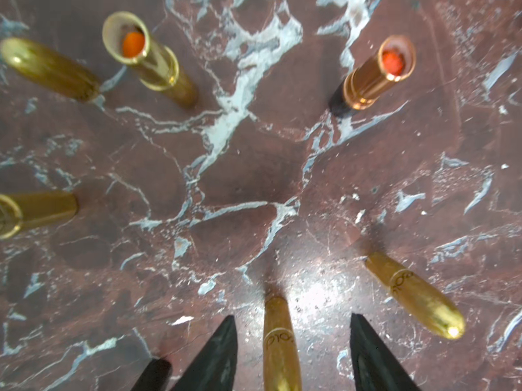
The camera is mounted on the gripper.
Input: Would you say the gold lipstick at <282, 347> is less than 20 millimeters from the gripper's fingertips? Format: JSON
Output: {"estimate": false}
